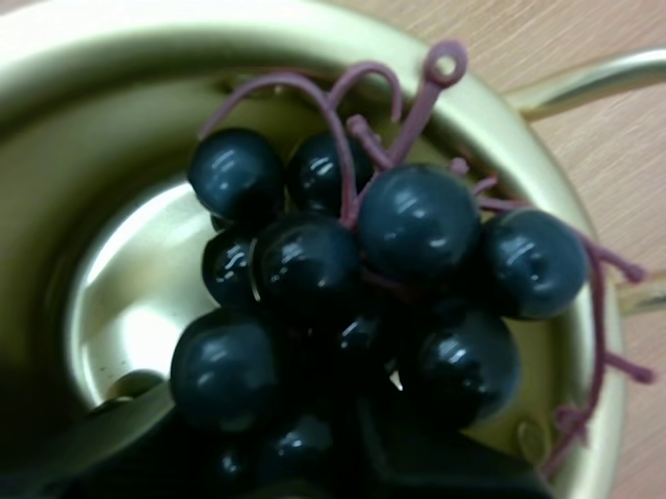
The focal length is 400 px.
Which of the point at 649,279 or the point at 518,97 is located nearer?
the point at 518,97

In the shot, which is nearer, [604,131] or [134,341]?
[134,341]

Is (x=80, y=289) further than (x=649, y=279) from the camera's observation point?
No

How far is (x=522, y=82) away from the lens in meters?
0.148

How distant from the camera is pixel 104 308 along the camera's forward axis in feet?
0.433

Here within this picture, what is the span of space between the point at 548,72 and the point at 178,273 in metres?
0.152

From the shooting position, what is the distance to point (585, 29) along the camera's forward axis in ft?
0.489

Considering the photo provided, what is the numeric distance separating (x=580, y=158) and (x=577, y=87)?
0.087ft

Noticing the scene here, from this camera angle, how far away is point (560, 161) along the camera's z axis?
156 millimetres

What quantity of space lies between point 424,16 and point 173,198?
0.344ft

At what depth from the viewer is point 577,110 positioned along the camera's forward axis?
154 mm

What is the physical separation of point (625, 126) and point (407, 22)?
0.097 metres

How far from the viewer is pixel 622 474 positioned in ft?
0.589

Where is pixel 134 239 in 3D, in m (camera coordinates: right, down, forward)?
(-0.065, -0.005, 0.130)

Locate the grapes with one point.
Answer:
(416, 222)

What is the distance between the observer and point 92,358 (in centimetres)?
13.4

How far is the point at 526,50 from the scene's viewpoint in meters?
0.146

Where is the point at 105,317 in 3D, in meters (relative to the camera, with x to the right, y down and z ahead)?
(-0.076, 0.021, 0.133)
